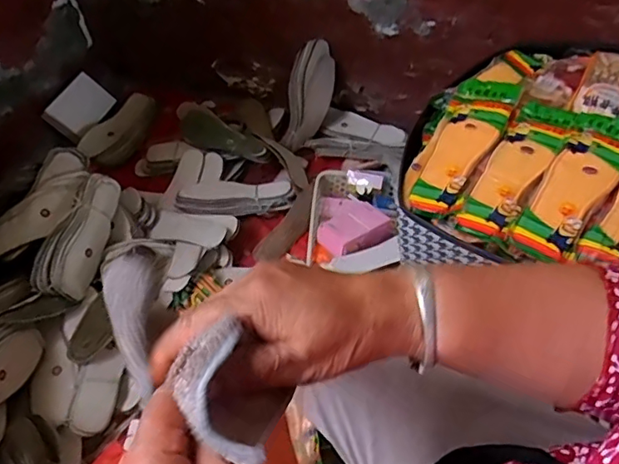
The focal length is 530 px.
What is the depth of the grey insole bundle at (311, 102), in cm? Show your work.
Edge pixels: (318, 39), (296, 150)
True size: about 24.6 cm
Size in pixels = sqrt((318 - 296)^2 + (150 - 39)^2) = 113 px
Depth = focal length * true size / size in pixels = 530 * 24.6 / 113 = 115.4 cm
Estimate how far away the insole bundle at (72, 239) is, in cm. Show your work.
Edge pixels: (108, 176), (51, 294)
True size: about 22.4 cm
Size in pixels = sqrt((108 - 51)^2 + (294 - 176)^2) = 131 px
Depth = focal length * true size / size in pixels = 530 * 22.4 / 131 = 90.6 cm
